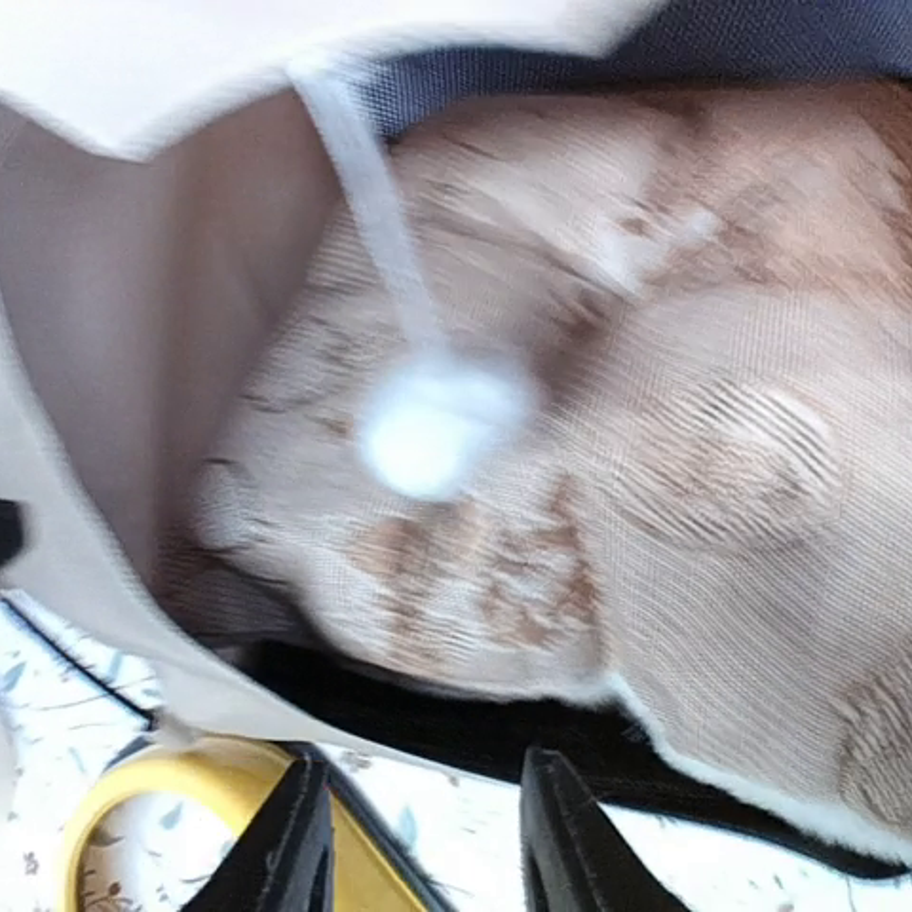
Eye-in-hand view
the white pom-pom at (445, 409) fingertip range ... 12.9cm
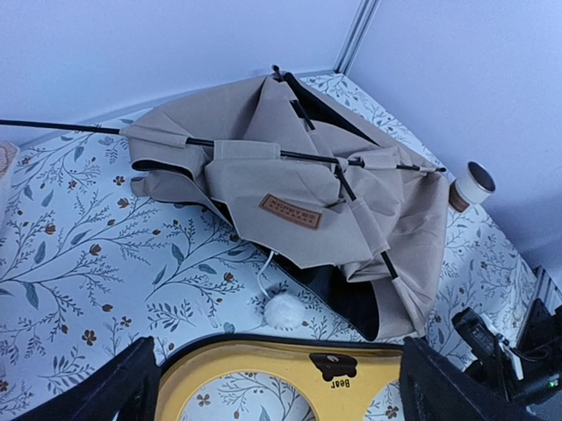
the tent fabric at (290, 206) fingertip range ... 23.8cm
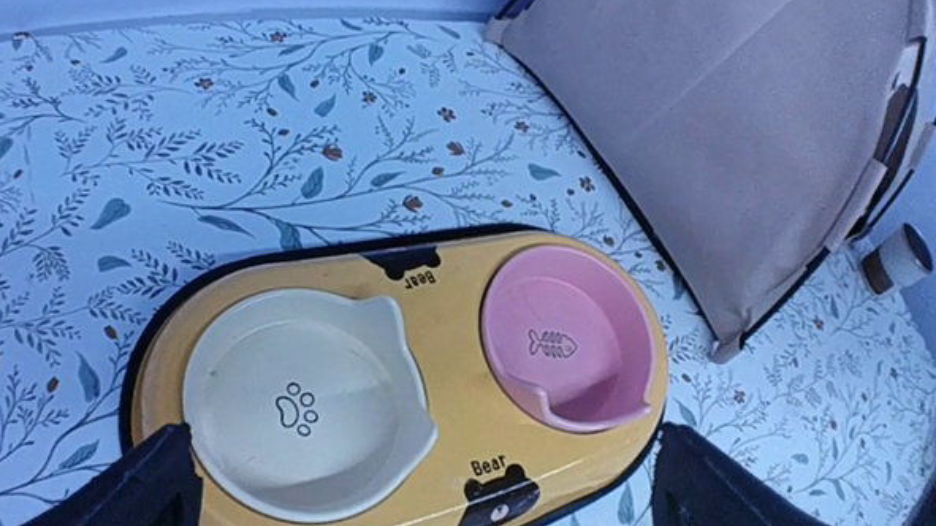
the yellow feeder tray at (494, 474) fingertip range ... 19.6cm
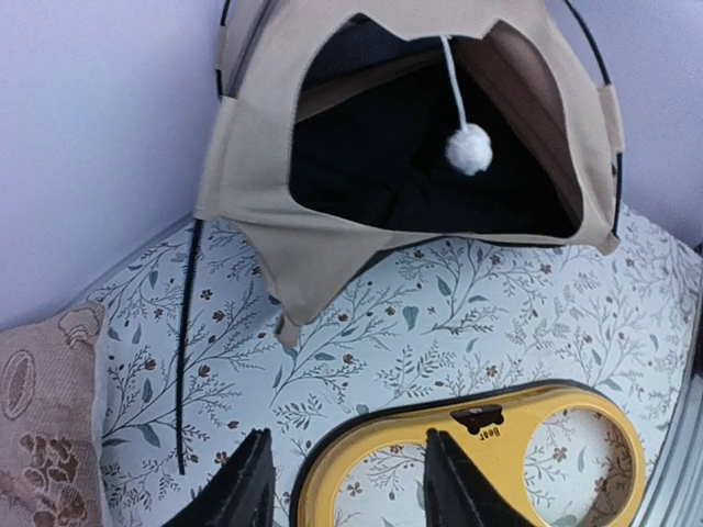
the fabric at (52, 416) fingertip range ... 33.7cm
